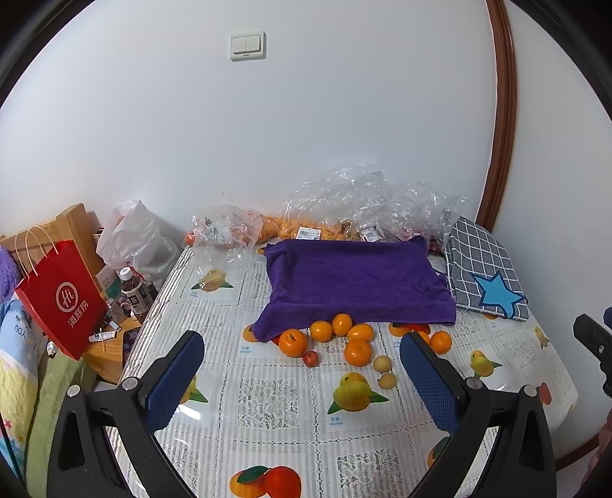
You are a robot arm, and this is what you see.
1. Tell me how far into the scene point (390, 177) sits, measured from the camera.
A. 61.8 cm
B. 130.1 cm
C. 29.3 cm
A. 61.8 cm
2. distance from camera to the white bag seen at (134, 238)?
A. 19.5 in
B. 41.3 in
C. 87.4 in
A. 19.5 in
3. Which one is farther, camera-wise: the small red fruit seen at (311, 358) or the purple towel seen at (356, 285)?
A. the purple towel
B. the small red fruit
A. the purple towel
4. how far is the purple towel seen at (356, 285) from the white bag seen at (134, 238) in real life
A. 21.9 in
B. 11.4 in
A. 21.9 in
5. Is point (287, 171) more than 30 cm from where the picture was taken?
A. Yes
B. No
A. Yes
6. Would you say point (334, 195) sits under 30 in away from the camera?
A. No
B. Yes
B. Yes
